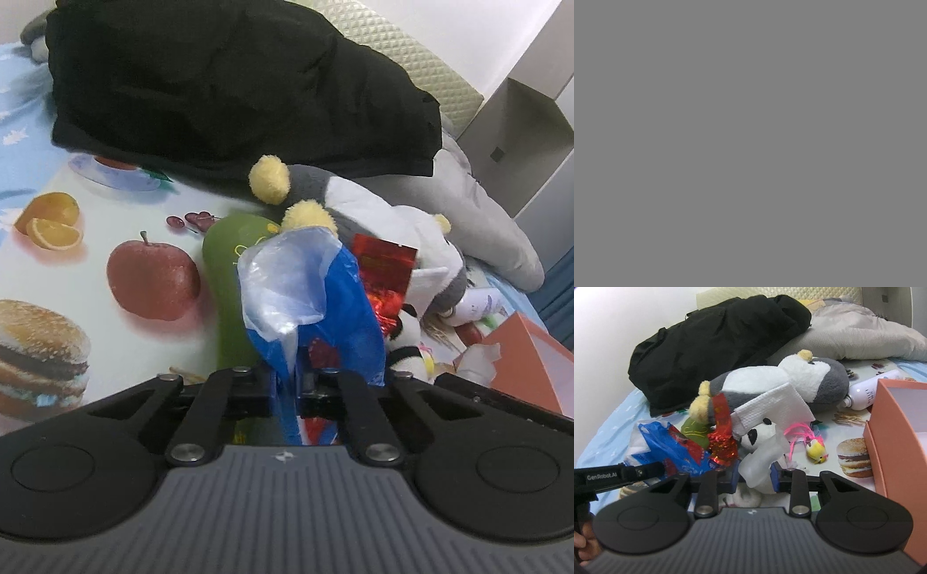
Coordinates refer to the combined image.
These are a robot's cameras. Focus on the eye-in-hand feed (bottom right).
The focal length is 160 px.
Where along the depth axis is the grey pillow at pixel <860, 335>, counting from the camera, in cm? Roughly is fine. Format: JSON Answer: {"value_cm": 39}
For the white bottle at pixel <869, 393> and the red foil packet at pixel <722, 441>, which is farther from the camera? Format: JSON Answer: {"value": "white bottle"}
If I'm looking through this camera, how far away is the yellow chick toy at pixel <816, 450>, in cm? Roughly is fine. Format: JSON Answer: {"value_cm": 24}
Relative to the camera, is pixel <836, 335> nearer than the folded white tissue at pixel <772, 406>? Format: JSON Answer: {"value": false}
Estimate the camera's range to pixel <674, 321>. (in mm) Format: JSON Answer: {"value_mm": 1610}
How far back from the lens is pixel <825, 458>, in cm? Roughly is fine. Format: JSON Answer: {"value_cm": 25}
